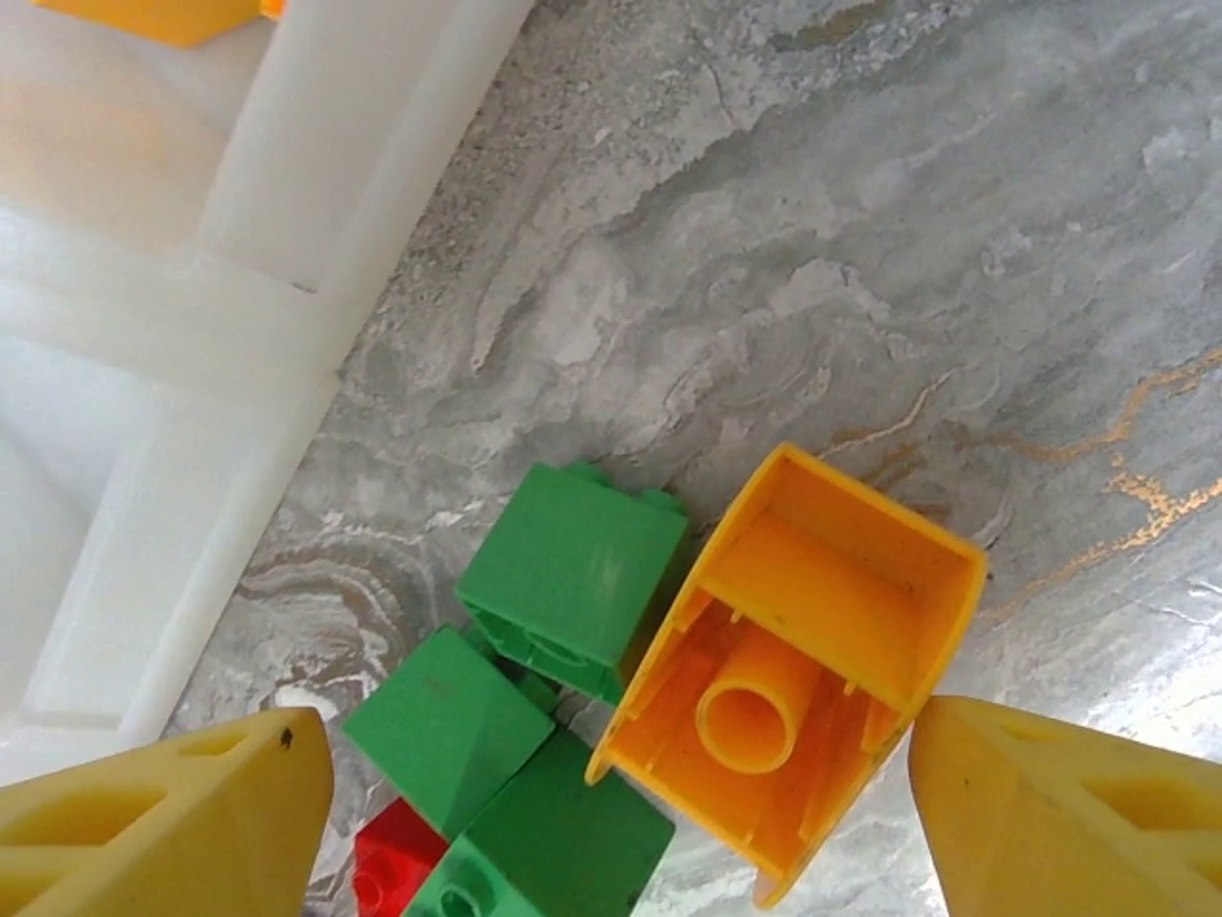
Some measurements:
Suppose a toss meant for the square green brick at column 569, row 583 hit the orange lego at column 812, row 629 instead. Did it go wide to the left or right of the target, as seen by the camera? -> right
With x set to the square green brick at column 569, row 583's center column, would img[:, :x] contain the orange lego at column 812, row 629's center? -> no
